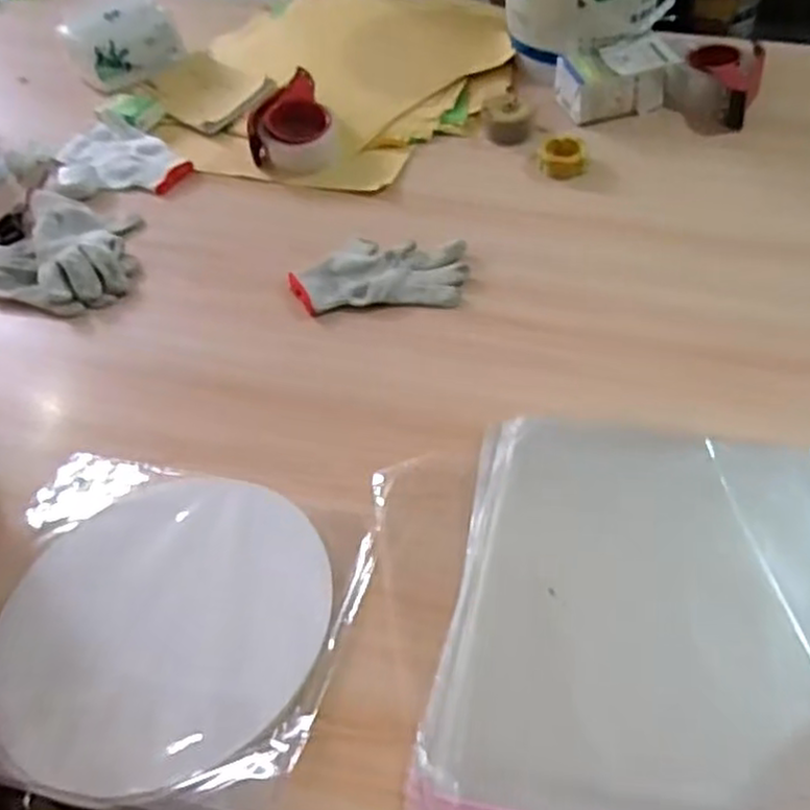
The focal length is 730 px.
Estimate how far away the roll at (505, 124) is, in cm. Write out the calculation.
Edge pixels: (507, 95), (507, 146)
Physical span ≈ 7.0 cm
Span in pixels = 146 - 95 = 51 px
Distance from the camera = focal length * physical span / span in pixels = 730 * 7.0 / 51 = 100.2 cm
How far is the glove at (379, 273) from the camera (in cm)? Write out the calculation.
Edge pixels: (288, 280), (469, 269)
Physical span ≈ 20.2 cm
Span in pixels = sqrt((469 - 288)^2 + (280 - 269)^2) = 181 px
Distance from the camera = focal length * physical span / span in pixels = 730 * 20.2 / 181 = 81.5 cm
